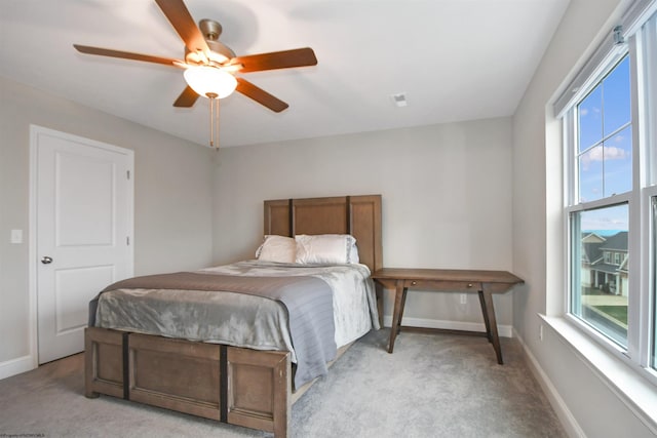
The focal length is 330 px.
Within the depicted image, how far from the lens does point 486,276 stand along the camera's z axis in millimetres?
3000

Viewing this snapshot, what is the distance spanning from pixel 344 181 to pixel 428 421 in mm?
2765

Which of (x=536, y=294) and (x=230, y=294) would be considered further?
(x=536, y=294)

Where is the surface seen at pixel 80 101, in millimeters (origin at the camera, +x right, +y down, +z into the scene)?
(-2321, -1105, 3053)

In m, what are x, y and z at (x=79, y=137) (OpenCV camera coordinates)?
(-2.36, -0.77, 3.10)

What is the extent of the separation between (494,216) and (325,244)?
1.84 meters

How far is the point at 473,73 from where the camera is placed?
256cm

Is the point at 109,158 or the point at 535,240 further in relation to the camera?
the point at 109,158

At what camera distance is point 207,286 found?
6.78 ft

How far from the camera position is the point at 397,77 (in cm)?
263

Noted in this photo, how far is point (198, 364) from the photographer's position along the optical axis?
1917 mm

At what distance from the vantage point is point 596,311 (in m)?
1.76

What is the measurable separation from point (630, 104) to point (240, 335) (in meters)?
2.15

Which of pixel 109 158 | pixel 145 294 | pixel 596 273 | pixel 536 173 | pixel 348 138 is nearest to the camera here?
pixel 596 273

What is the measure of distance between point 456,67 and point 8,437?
12.0 ft

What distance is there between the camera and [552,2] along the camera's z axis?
177 cm

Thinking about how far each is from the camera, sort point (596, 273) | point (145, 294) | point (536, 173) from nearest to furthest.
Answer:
point (596, 273) < point (145, 294) < point (536, 173)

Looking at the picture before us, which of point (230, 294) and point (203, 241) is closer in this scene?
point (230, 294)

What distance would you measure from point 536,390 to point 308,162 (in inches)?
129

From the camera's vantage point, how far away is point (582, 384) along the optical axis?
1.62m

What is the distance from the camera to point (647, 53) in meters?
1.27

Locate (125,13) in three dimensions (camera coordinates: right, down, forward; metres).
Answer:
(-1.14, -1.16, 1.84)

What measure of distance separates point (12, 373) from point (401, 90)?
395 centimetres
